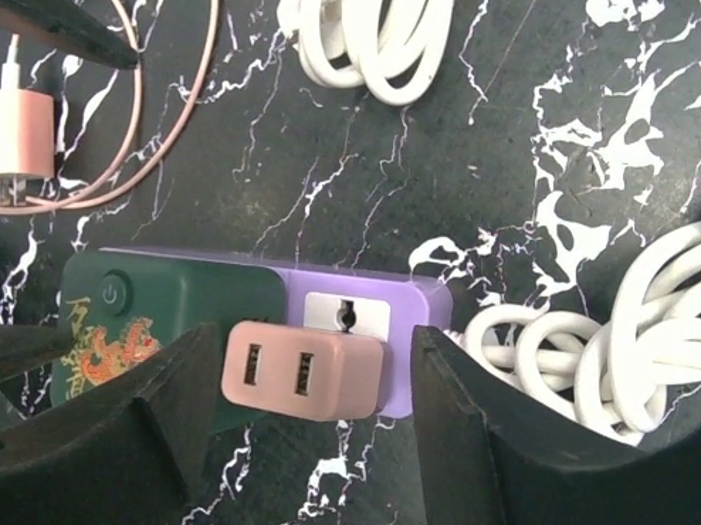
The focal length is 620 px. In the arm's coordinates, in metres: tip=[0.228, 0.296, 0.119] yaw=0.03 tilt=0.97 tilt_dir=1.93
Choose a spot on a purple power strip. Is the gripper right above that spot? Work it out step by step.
Purple power strip: pixel (415, 297)
Where the gripper would land: (434, 316)
Error right in the picture: about 0.002 m
Error up in the picture: about 0.008 m
Picture right, in the arm's axes = (cos(yaw), sin(yaw)) = (cos(0.03), sin(0.03)) = (1.000, 0.030)
Picture up, in the arm's axes = (-sin(yaw), cos(yaw)) = (-0.030, 1.000)
Move = error right * picture right + error up * picture up = 0.002 * (1.000, 0.030) + 0.008 * (-0.030, 1.000) = (0.002, 0.008) m
New position = tip + move = (0.228, 0.296) + (0.002, 0.008) = (0.230, 0.304) m
Length of the move = sqrt(0.002^2 + 0.008^2) = 0.008 m
Lined up (within 0.02 m)? 0.008 < 0.02, so yes
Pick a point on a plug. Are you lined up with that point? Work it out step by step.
Plug: pixel (302, 373)
Where the gripper would land: (434, 316)
Error right in the picture: about -0.016 m
Error up in the picture: about -0.014 m
Picture right, in the arm's axes = (cos(yaw), sin(yaw)) = (cos(0.03), sin(0.03)) = (1.000, 0.030)
Picture up, in the arm's axes = (-sin(yaw), cos(yaw)) = (-0.030, 1.000)
Move = error right * picture right + error up * picture up = -0.016 * (1.000, 0.030) + (-0.014) * (-0.030, 1.000) = (-0.016, -0.014) m
New position = tip + move = (0.228, 0.296) + (-0.016, -0.014) = (0.212, 0.282) m
Length of the move = sqrt((-0.016)^2 + (-0.014)^2) = 0.021 m
Lined up (within 0.02 m)? 0.021 >= 0.02, so no
